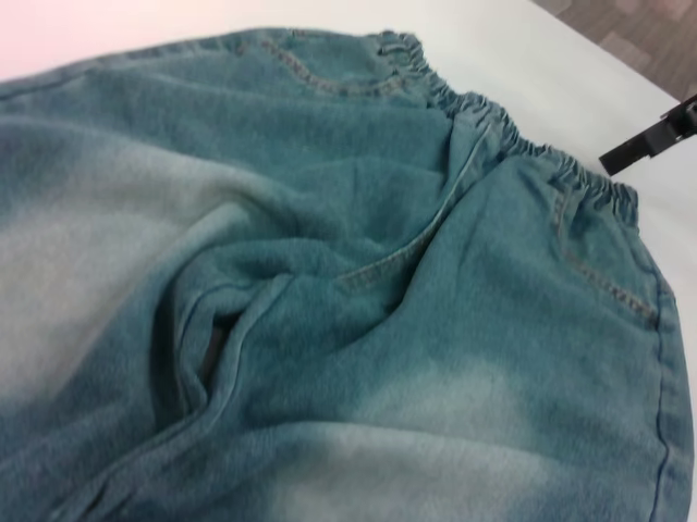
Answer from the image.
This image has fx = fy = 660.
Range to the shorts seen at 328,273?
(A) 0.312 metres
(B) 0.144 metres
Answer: (A) 0.312 metres
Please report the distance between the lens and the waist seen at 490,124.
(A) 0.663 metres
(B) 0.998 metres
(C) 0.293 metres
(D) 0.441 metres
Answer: (D) 0.441 metres
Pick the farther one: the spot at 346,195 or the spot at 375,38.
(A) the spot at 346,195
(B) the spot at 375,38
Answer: (B) the spot at 375,38
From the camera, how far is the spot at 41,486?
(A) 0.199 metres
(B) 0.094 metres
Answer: (A) 0.199 metres
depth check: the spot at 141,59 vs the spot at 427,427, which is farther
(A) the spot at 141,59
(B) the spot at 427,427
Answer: (A) the spot at 141,59
